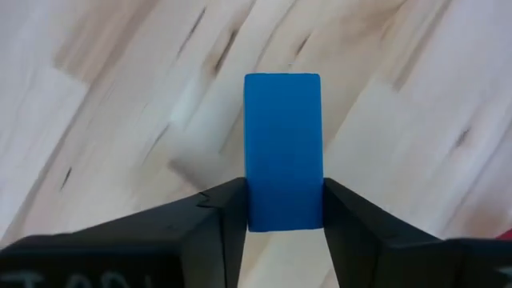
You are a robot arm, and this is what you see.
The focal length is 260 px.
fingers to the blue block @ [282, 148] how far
0.8in.
